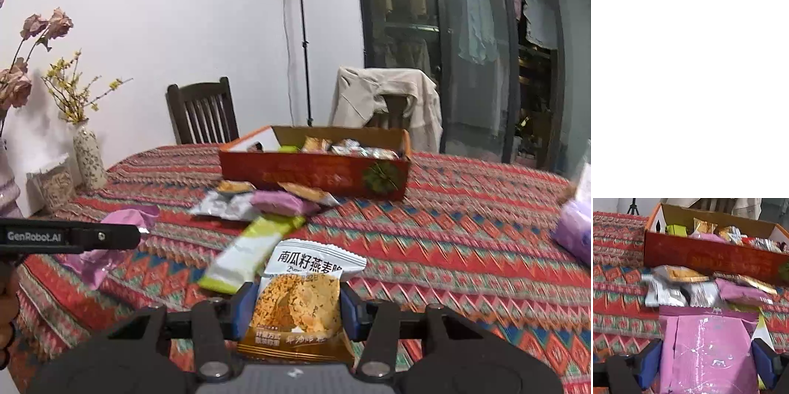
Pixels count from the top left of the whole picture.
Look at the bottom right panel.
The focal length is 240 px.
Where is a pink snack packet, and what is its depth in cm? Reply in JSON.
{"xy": [710, 359], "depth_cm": 13.0}
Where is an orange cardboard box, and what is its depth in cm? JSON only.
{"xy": [726, 260], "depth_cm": 43.6}
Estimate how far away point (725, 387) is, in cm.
11.7
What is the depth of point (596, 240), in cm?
49.0
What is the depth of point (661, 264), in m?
0.431
